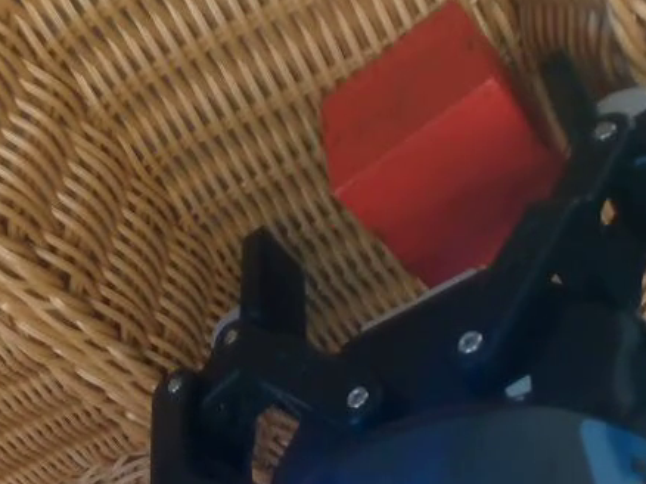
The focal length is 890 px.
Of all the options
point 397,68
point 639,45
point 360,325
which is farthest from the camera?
point 360,325

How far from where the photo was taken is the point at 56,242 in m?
0.27

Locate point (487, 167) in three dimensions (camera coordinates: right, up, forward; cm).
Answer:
(4.2, 1.9, 23.2)

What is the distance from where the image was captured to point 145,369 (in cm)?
28.7

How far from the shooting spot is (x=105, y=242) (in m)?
0.28

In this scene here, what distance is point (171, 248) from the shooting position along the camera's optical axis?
0.31m

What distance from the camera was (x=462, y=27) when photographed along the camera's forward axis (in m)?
0.24

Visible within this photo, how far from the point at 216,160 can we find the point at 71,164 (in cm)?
4.7

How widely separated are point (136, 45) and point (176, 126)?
30mm

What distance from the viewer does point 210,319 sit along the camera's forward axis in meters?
0.32

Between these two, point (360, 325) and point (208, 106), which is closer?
point (208, 106)

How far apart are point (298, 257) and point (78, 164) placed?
0.280 feet

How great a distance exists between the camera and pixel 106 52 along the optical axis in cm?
27.0

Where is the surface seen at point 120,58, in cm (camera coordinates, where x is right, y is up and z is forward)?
(-6.1, 5.5, 27.1)

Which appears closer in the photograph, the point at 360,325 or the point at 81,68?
the point at 81,68

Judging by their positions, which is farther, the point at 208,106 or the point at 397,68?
the point at 208,106

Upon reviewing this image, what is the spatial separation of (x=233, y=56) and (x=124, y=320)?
8.9cm

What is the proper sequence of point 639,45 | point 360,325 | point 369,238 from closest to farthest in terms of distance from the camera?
point 639,45
point 369,238
point 360,325

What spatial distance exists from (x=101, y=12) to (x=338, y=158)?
82 mm

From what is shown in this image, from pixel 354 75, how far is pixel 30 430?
9.10 inches

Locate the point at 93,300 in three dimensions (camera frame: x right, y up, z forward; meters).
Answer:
(-0.071, -0.018, 0.274)

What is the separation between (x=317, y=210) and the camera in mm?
310

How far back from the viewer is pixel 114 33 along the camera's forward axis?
266mm
